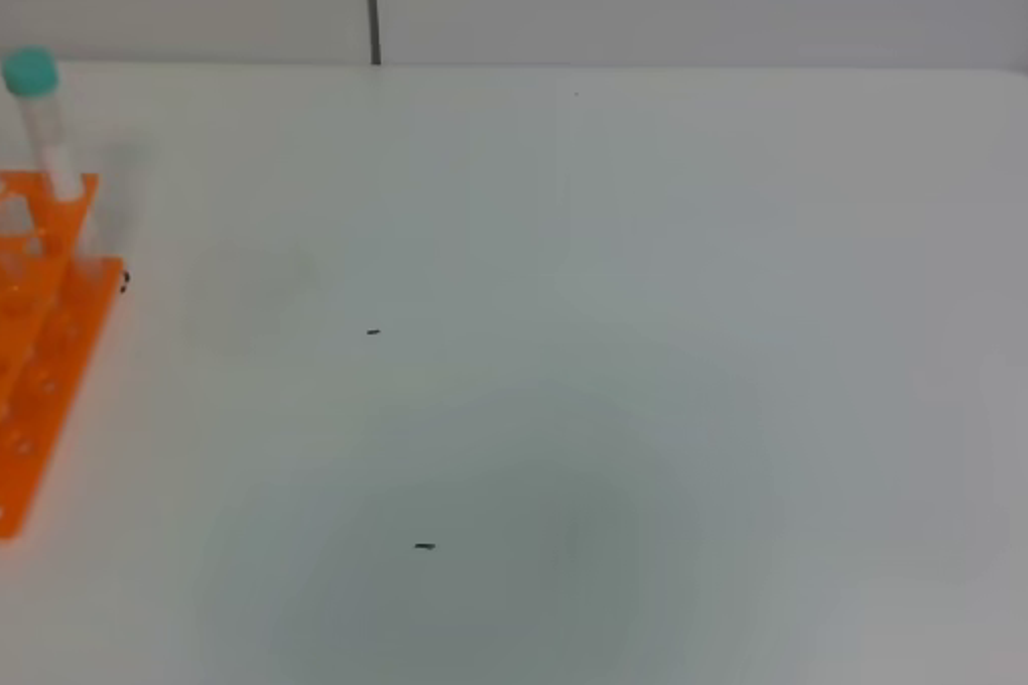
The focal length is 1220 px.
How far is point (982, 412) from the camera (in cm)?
51.5
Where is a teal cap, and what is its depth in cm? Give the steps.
Pixel: (31, 75)
Opposite edges: (5, 78), (54, 66)
Apparent size = √((54 - 5)² + (78 - 66)²) = 50 px
Actual size ≈ 2.0 cm
Distance = focal length · actual size / apparent size = 1220 · 2.0 / 50 = 48.8 cm
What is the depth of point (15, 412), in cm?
50.9
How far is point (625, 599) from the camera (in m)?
0.455
